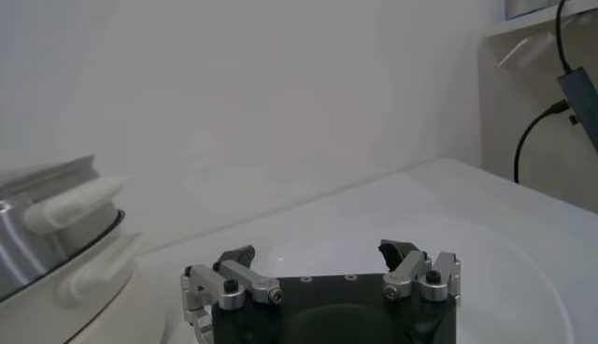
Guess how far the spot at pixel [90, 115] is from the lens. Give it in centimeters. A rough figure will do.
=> 55
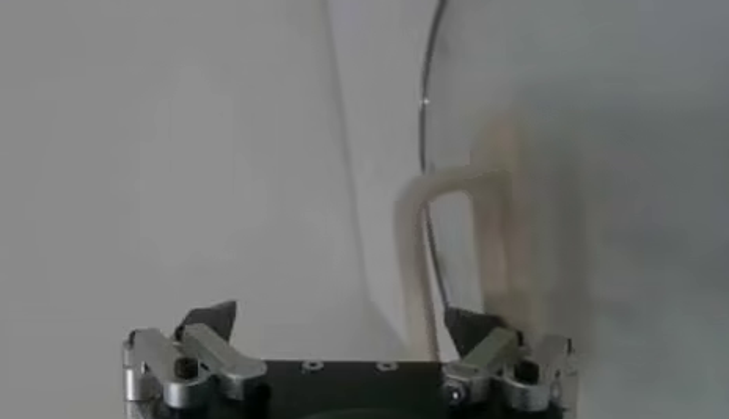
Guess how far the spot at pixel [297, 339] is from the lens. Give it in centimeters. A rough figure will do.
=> 57
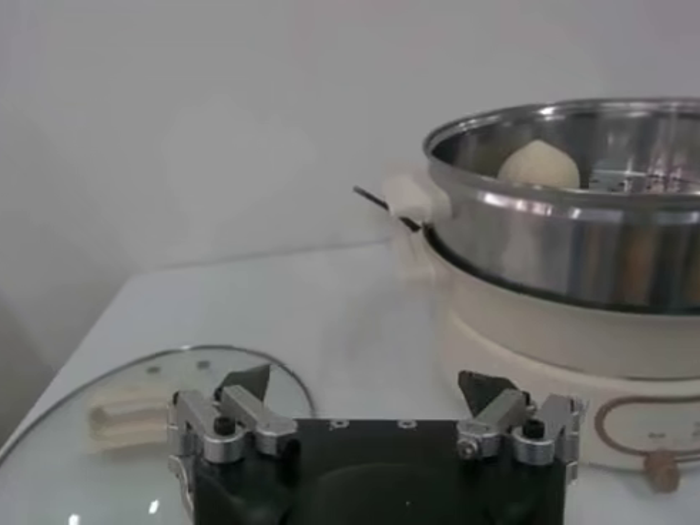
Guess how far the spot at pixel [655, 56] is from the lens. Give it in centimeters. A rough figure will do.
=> 62
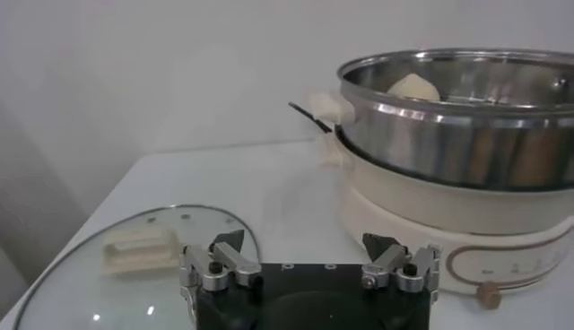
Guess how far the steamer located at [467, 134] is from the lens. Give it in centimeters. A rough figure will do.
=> 22
